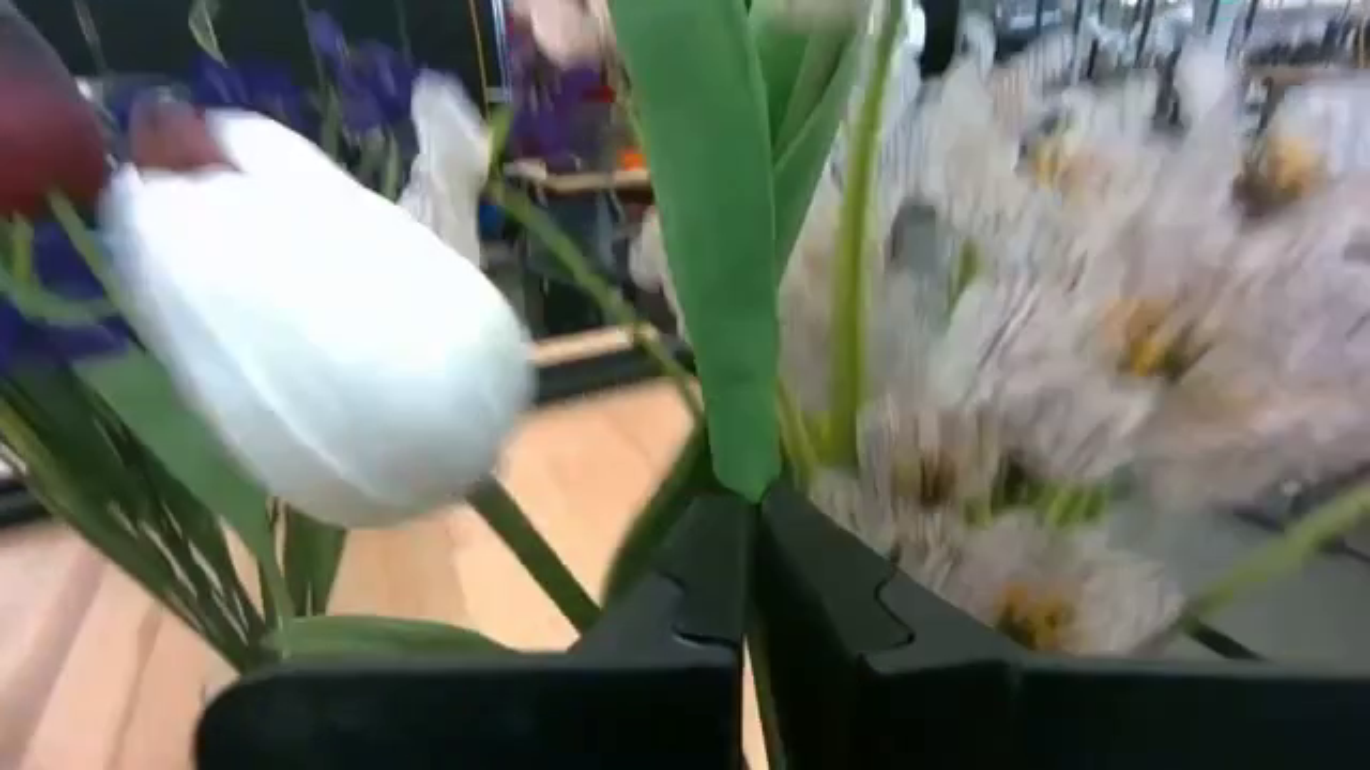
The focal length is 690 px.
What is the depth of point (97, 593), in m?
0.484
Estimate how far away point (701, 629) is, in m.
0.062
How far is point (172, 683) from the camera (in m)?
0.408
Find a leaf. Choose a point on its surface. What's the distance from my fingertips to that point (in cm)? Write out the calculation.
Where the fingertips would meet: at (756, 507), depth ≈ 10.9 cm
Leaf: at (696, 75), depth ≈ 9.6 cm
Ahead = object depth - fingertip depth = 9.6 - 10.9 = -1.3 cm
Right of the fingertips ≈ -0.9 cm
Down from the fingertips ≈ -6.2 cm
Straight-line distance = √(ahead² + right² + down²) = √((-1.3)² + (-0.9)² + (-6.2)²) = 6.4 cm
